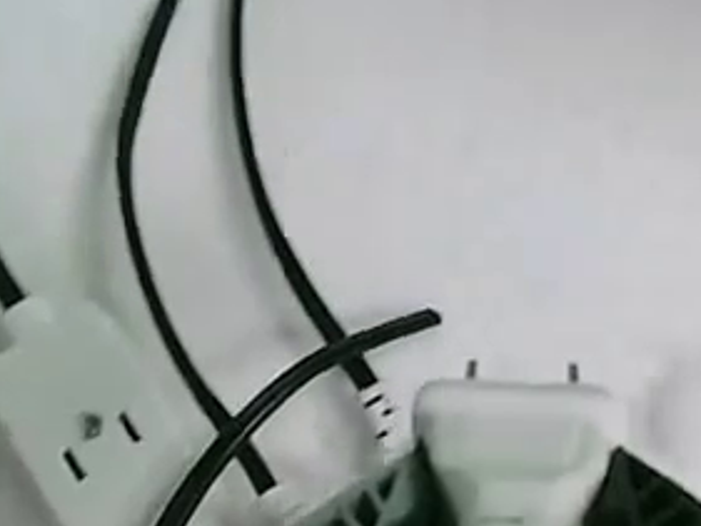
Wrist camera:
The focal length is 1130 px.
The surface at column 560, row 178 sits 25.7cm from the camera.
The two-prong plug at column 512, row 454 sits 12.1cm from the camera.
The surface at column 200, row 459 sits 22.0cm from the camera.
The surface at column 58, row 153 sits 26.8cm from the camera.
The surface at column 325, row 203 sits 26.0cm from the camera.
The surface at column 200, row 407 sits 24.2cm from the camera.
